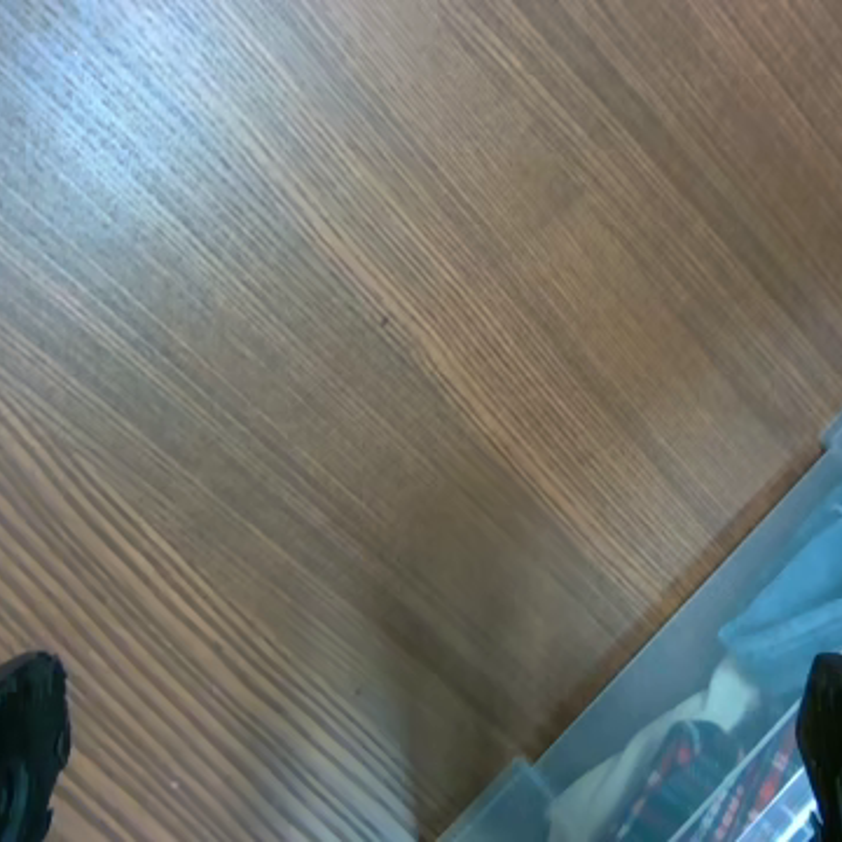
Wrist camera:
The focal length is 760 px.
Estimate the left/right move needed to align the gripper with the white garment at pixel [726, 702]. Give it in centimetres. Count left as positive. -10.6
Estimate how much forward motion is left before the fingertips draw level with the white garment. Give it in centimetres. 13.6
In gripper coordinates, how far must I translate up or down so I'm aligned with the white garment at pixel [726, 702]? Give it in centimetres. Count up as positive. -14.4
